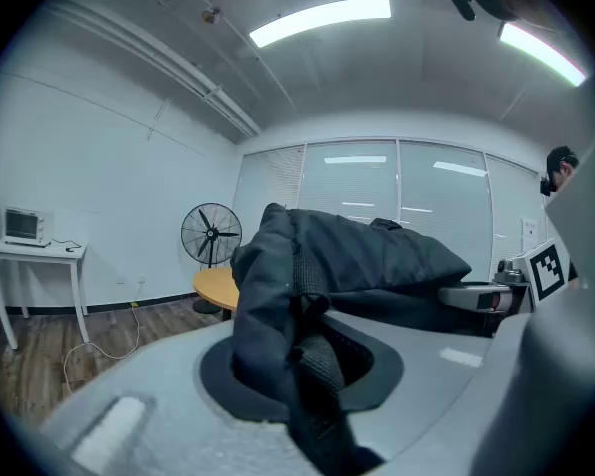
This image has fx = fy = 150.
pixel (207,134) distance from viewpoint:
177 centimeters
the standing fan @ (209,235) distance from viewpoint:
170 centimeters
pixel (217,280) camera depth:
102 centimeters
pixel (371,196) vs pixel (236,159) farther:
pixel (236,159)
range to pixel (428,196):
119 centimeters
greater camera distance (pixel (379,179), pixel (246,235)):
pixel (246,235)
